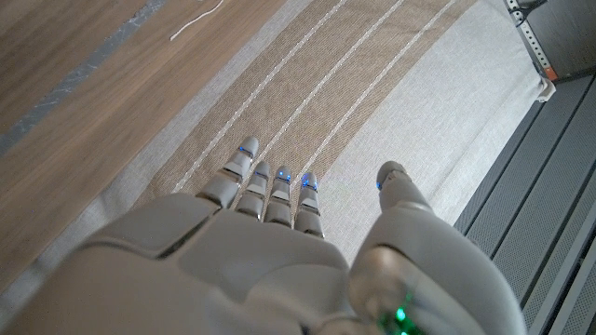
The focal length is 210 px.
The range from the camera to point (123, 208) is 45.4 cm.
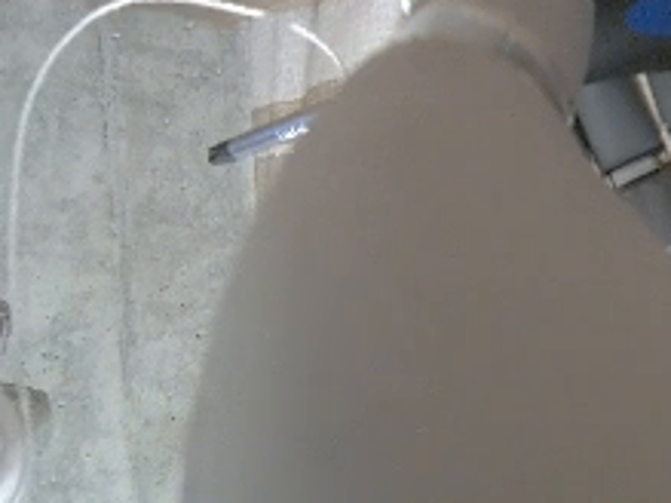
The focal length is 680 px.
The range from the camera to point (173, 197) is 96.6 cm.
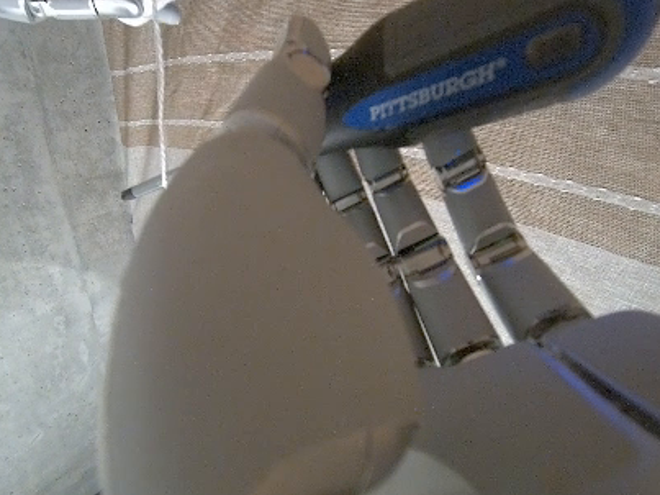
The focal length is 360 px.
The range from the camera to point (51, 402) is 92.0 cm.
